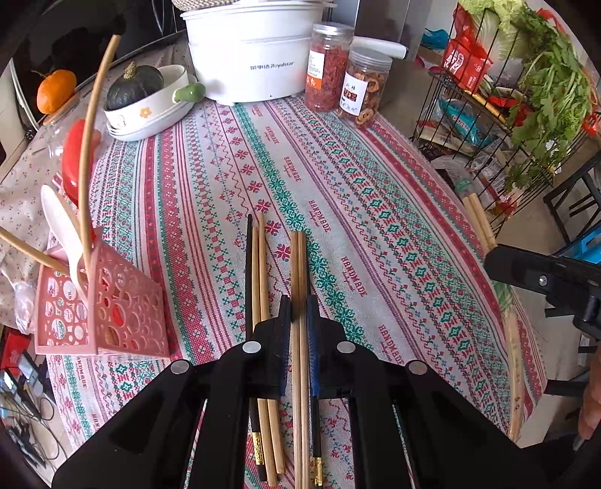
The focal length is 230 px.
Of the spot at pixel (424, 351) and the spot at pixel (177, 221), which one is farther from the camera?

The spot at pixel (177, 221) is further.

how far away is the spot at pixel (329, 388) from the camera in this shot
In mm, please.

I'd estimate 64 millimeters.

Looking at this photo, what's the depth of the spot at pixel (344, 318) (mm)?

Depth: 187 millimeters.

How far away from the viewer does the spot at pixel (173, 218) sit (mm)?

The spot at pixel (173, 218) sits about 221 millimeters away.

Depth of the spot at pixel (173, 144) from the viewer (mm)?

About 273 millimeters from the camera.

